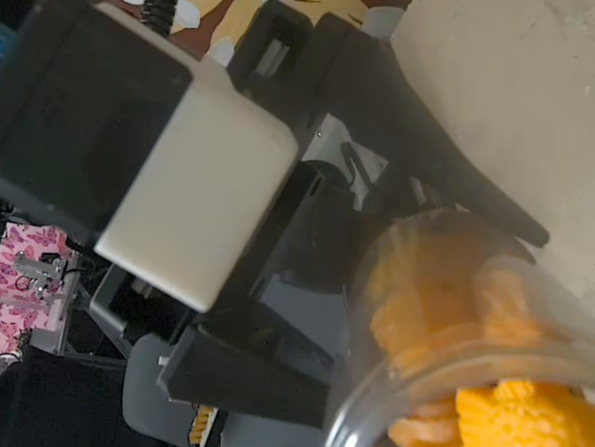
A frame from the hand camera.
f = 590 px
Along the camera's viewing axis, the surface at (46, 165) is 3.6 inches out.
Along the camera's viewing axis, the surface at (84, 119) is 3.6 inches out.
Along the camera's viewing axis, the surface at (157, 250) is 3.8 inches out.
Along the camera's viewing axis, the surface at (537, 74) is 17.5 inches out.
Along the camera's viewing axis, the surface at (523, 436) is 4.4 inches out.
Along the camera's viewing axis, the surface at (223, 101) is 3.7 inches out.
